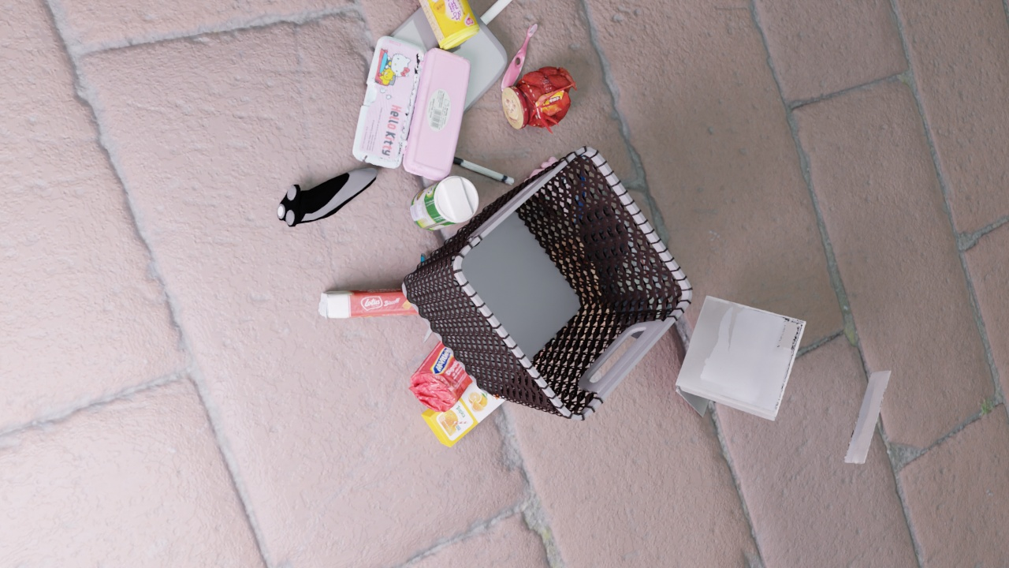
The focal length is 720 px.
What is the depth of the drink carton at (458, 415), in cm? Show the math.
Endpoints: (438, 440), (492, 395)
True size ≈ 11.0 cm
Size in pixels = √((492 − 438)² + (440 − 395)²) = 70 px
Distance from the camera = focal length × true size / size in pixels = 720 × 11.0 / 70 = 113.1 cm
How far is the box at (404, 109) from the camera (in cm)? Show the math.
Endpoints: (437, 48), (406, 172)
True size ≈ 19.3 cm
Size in pixels = √((437 − 406)² + (172 − 48)²) = 128 px
Distance from the camera = focal length × true size / size in pixels = 720 × 19.3 / 128 = 108.6 cm
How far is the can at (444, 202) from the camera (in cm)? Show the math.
Endpoints: (411, 203), (478, 202)
True size ≈ 10.1 cm
Size in pixels = √((478 − 411)² + (203 − 202)²) = 67 px
Distance from the camera = focal length × true size / size in pixels = 720 × 10.1 / 67 = 108.5 cm
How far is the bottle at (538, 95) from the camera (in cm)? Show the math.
Endpoints: (501, 99), (571, 99)
True size ≈ 11.3 cm
Size in pixels = 571 − 501 = 70 px
Distance from the camera = focal length × true size / size in pixels = 720 × 11.3 / 70 = 116.2 cm
